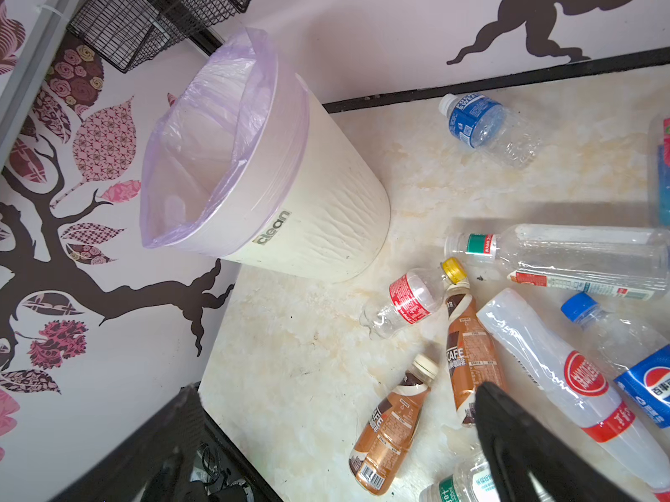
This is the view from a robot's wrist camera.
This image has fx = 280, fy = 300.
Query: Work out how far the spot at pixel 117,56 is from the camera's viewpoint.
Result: Roughly 49.0 centimetres from the viewpoint.
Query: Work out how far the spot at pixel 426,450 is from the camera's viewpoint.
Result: Roughly 38.3 centimetres from the viewpoint.
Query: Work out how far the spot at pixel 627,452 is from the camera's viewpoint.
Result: Roughly 25.7 centimetres from the viewpoint.
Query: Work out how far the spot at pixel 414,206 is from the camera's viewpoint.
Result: Roughly 47.8 centimetres from the viewpoint.
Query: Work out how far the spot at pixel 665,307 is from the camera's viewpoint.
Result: Roughly 28.9 centimetres from the viewpoint.
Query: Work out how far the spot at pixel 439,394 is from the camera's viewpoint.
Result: Roughly 39.0 centimetres from the viewpoint.
